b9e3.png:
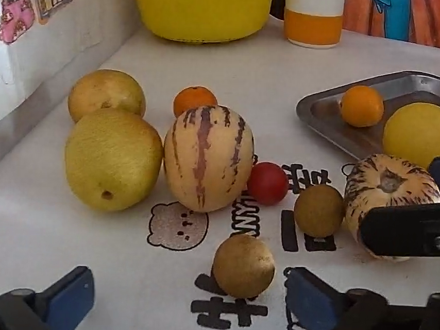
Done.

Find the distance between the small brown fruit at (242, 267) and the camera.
15.4 centimetres
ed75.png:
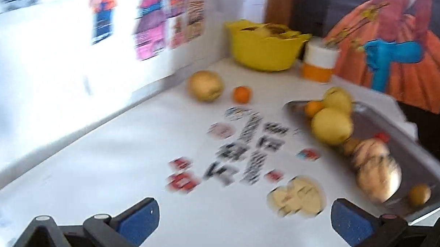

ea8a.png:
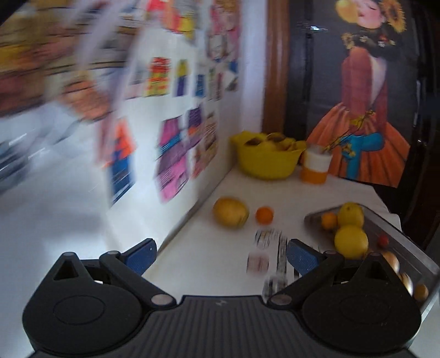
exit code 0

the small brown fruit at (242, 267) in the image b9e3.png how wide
2.7 centimetres
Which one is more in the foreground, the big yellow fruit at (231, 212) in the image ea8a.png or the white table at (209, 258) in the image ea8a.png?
The white table
